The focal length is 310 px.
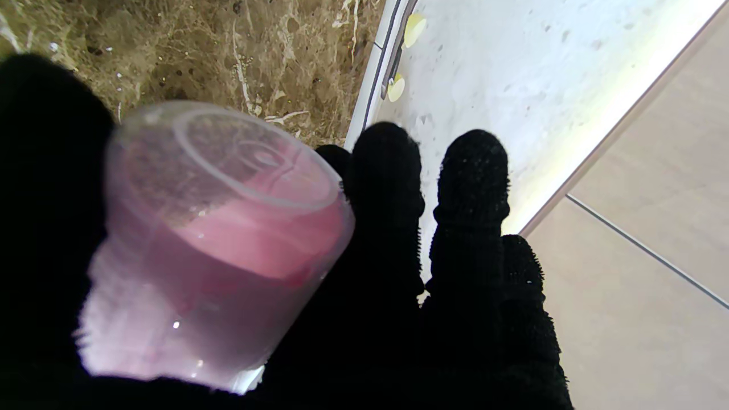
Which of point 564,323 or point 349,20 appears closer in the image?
point 564,323

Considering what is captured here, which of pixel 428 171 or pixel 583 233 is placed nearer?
pixel 583 233

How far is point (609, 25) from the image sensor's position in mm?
265

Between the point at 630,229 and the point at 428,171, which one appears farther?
the point at 428,171

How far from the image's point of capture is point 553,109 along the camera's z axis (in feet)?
1.050

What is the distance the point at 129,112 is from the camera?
0.317 m

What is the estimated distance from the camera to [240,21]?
0.339 m

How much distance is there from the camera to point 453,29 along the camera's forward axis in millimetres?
380

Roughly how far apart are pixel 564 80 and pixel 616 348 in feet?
0.984

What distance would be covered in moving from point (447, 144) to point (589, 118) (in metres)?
0.170

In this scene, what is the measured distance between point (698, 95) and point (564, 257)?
194 mm

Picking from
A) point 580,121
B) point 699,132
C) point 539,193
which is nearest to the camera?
point 699,132

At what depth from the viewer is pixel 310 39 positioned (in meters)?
0.420

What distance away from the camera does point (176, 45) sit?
0.309 m

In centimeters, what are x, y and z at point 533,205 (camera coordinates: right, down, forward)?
(19.6, -0.5, 37.0)

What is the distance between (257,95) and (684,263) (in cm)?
50.6

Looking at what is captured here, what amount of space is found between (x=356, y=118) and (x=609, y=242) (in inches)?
17.34

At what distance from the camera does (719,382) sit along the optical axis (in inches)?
11.32

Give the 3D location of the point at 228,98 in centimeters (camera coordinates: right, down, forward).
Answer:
(-17.5, -13.9, 38.7)

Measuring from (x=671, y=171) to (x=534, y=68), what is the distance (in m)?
0.157

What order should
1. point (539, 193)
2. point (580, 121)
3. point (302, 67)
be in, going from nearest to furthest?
point (580, 121) < point (539, 193) < point (302, 67)

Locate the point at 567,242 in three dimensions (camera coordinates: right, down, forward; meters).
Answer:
(0.229, 0.038, 0.357)

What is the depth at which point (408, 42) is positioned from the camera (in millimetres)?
448
